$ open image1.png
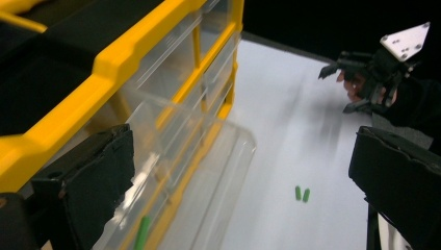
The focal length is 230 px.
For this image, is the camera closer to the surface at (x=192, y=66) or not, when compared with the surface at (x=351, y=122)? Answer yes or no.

yes

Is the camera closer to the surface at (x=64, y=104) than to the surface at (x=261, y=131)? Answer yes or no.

yes

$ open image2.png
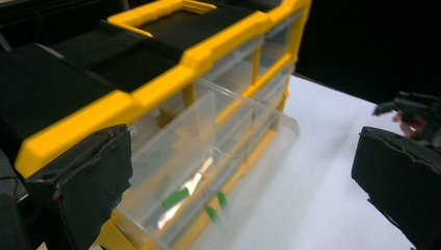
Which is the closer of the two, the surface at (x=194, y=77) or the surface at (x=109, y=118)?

surface at (x=109, y=118)

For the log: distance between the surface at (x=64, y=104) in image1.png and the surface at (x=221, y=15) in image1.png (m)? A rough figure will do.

0.24

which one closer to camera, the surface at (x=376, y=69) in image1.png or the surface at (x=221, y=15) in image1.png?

surface at (x=221, y=15) in image1.png

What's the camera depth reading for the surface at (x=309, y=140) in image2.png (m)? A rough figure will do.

0.53

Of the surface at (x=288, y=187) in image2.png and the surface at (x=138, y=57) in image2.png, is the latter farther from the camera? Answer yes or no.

no

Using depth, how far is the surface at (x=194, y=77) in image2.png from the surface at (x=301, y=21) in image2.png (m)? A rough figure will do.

0.25

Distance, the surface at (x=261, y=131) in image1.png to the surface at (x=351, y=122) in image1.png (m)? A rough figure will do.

0.22

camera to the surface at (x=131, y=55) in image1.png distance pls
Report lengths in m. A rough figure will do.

0.15

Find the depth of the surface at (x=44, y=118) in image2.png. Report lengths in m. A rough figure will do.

0.14

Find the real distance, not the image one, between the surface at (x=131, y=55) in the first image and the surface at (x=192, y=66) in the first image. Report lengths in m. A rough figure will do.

0.13

